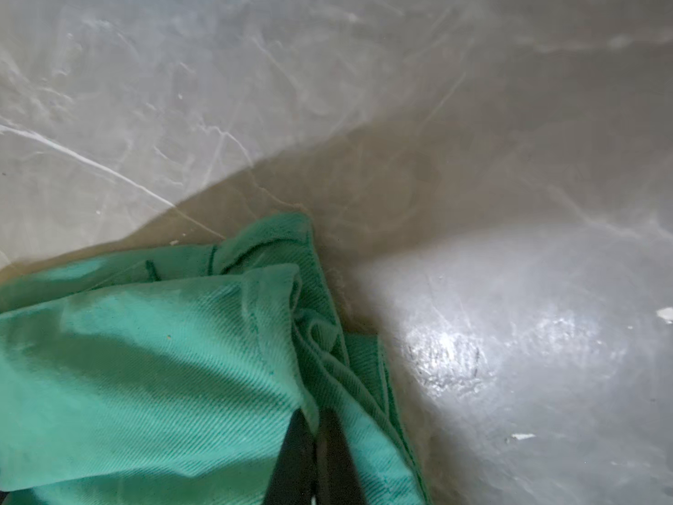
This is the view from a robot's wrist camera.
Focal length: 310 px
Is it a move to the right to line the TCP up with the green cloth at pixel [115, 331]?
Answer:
nope
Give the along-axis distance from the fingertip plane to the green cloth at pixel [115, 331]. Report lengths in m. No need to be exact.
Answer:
0.07m.
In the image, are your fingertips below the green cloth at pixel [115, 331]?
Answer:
Yep.
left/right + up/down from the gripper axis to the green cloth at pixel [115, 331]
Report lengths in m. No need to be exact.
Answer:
Left: 0.10m, down: 0.02m.
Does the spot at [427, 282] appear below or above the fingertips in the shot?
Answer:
Above.
